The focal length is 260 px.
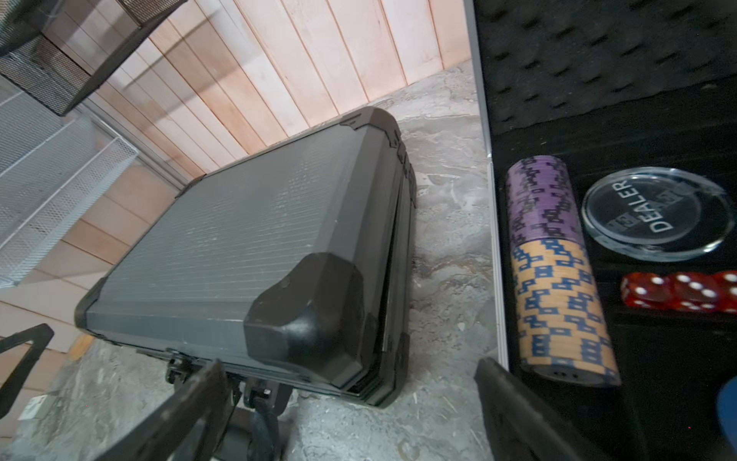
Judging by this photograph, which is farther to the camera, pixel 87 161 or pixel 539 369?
pixel 87 161

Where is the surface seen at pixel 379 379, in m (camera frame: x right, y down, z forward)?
(0.015, 0.086, 0.156)

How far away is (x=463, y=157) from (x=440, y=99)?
0.424 feet

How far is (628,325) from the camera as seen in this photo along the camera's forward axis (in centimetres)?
14.3

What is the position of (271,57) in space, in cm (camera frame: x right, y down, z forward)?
(-15.4, -29.7, 48.3)

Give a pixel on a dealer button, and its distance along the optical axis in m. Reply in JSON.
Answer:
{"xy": [653, 212], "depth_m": 0.158}

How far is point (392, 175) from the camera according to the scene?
21.6cm

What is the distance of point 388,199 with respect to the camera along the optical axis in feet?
0.662

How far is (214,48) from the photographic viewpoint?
0.490 metres

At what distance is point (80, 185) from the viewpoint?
1.772 feet

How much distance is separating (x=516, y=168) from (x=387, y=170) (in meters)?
0.098

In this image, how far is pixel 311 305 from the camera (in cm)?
12.2

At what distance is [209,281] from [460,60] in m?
0.460

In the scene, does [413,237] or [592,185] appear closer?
[592,185]

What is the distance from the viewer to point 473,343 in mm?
187

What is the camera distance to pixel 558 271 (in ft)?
0.471

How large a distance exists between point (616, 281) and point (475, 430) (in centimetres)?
12.1
